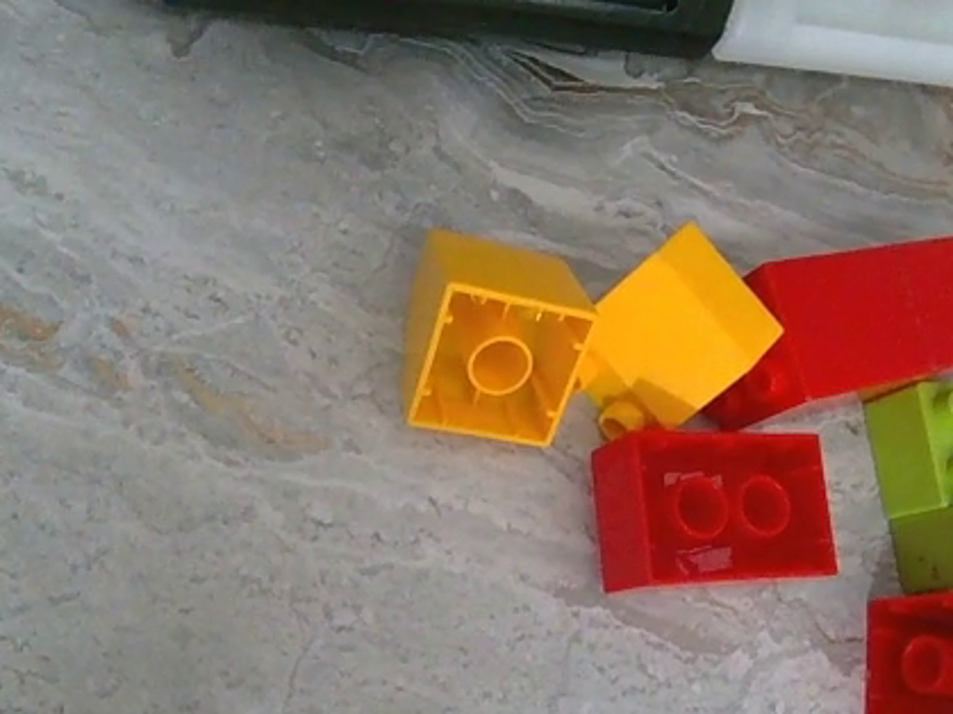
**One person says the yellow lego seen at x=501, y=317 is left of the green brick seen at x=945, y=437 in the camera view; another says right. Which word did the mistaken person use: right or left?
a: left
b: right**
b

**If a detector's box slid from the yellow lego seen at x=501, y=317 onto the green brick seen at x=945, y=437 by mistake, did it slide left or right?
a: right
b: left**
a

